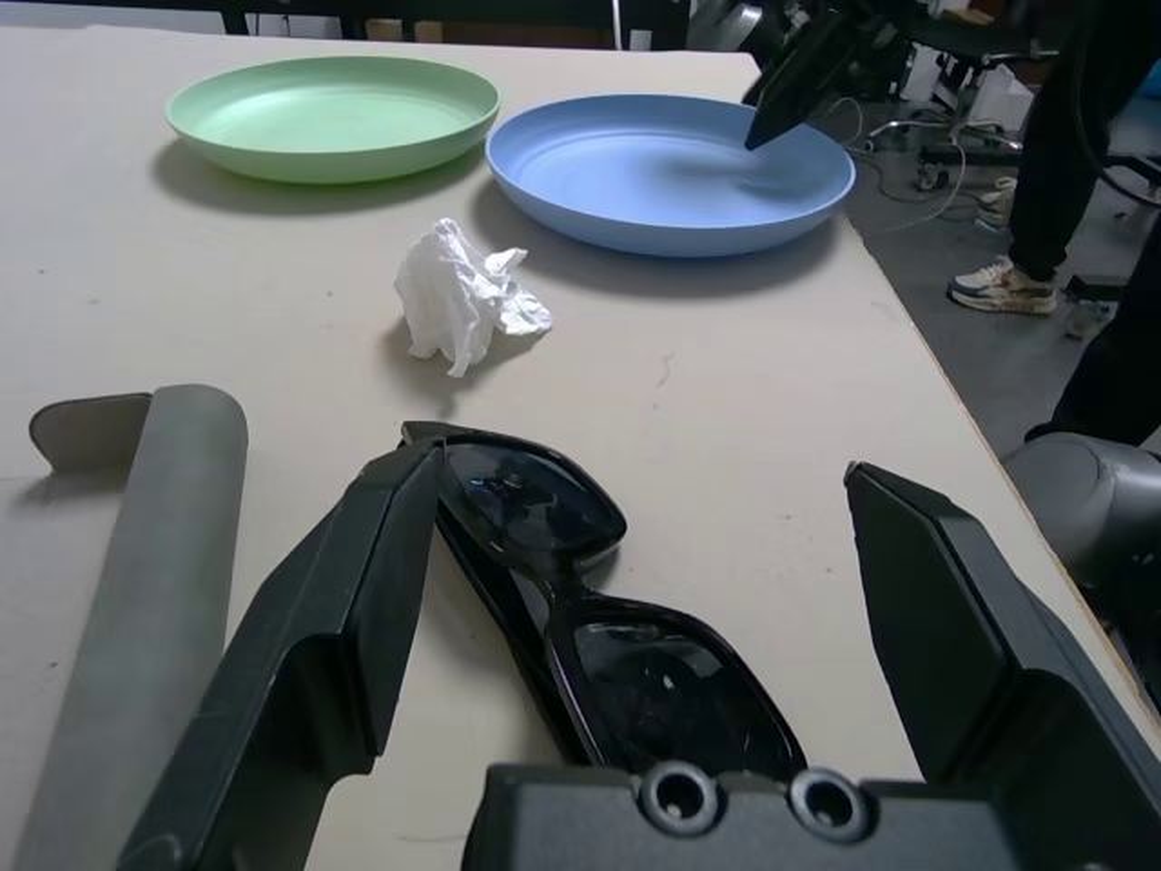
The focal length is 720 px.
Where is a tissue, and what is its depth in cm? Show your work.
Location: (461, 294)
Edges: (430, 231), (489, 342)
Span in pixels = sqrt((489 - 430)^2 + (342 - 231)^2) = 126 px
Physical span: about 4.5 cm
Distance from the camera = focal length * physical span / span in pixels = 720 * 4.5 / 126 = 25.7 cm
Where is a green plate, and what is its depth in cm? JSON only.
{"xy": [312, 118], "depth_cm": 46.3}
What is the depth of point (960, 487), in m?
0.236
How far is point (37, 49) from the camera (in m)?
0.583
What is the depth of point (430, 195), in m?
0.399
